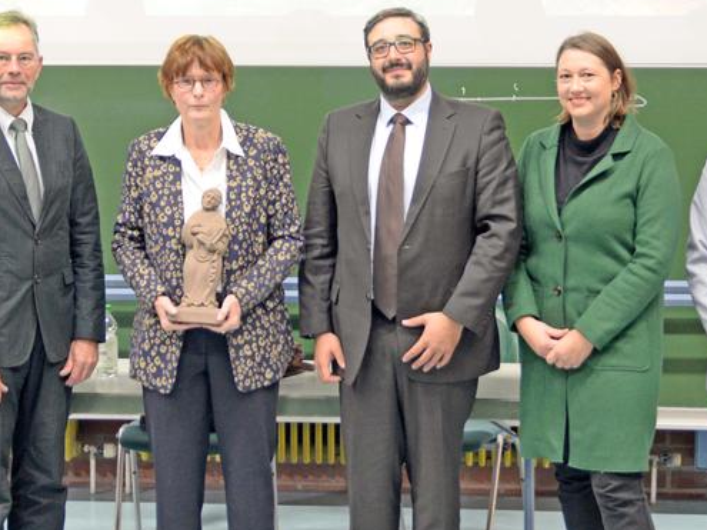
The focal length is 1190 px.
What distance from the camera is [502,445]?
13.4 ft

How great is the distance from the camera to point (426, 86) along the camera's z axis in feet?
10.3

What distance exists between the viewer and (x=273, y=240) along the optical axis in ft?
10.4

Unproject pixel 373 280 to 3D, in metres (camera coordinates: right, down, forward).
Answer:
(0.05, 0.04, 3.07)

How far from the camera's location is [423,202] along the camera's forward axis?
304 centimetres

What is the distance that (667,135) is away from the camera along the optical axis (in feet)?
16.1

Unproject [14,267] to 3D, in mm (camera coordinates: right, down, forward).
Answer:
(-894, 7, 3116)

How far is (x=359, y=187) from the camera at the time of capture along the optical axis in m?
3.09

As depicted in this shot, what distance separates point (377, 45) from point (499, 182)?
466 mm

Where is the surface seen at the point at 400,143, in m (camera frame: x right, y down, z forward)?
(0.12, -0.31, 3.10)

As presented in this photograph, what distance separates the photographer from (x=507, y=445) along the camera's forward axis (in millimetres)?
4544

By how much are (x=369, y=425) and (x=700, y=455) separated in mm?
2458

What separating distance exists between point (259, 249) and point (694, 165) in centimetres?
244

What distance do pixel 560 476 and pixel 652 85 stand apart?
223cm

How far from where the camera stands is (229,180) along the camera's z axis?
3.11 m

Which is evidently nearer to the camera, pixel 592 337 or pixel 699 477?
pixel 592 337

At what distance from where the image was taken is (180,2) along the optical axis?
4934mm

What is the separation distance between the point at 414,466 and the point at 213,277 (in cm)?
71

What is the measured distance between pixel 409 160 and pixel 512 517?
2.24m

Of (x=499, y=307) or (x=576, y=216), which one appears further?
(x=499, y=307)

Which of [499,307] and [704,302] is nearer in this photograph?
[704,302]
